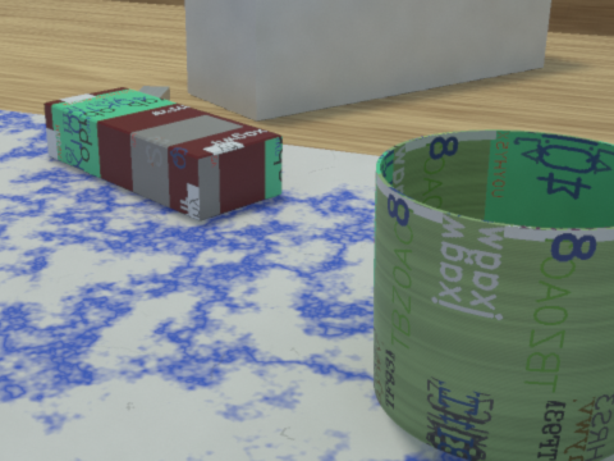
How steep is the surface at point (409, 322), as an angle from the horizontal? 88°
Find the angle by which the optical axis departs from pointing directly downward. 68°
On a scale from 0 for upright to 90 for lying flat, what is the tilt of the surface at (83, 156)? 0°
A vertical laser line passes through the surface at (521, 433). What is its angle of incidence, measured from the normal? 88°
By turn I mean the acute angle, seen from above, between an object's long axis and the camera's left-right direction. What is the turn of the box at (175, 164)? 45°
